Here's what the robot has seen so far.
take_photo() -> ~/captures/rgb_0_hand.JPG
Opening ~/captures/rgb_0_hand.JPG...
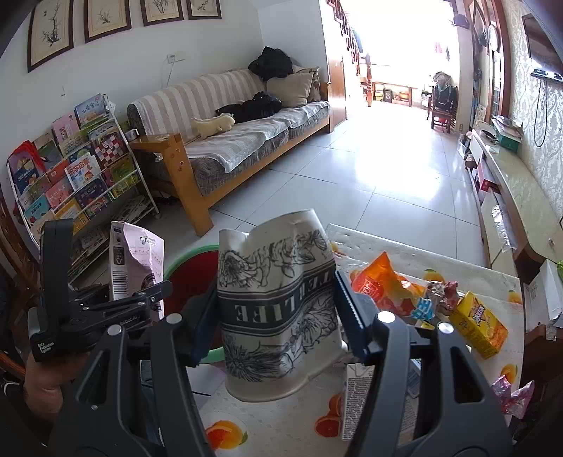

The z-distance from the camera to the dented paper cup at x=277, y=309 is 0.08 metres.
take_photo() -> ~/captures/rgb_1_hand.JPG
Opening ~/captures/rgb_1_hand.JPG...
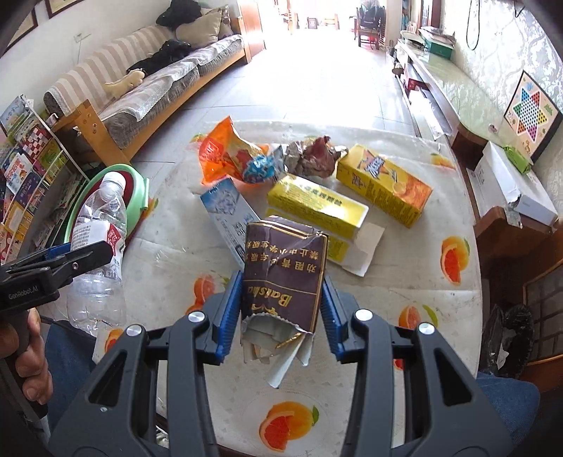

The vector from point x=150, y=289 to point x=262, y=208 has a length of 0.20 metres.
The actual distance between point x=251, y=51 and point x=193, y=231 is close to 2.54 metres.
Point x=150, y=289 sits 0.25 metres from the camera.
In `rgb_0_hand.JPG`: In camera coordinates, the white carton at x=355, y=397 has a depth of 0.18 metres.
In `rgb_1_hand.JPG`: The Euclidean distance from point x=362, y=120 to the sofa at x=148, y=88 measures 1.30 metres.
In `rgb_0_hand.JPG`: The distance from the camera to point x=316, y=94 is 1.96 metres.
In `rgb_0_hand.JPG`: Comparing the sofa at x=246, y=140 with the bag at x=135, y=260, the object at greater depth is the sofa.
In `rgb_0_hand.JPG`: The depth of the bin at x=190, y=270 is 0.44 metres.
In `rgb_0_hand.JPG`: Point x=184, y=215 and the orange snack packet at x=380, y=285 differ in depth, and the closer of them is the orange snack packet at x=380, y=285.
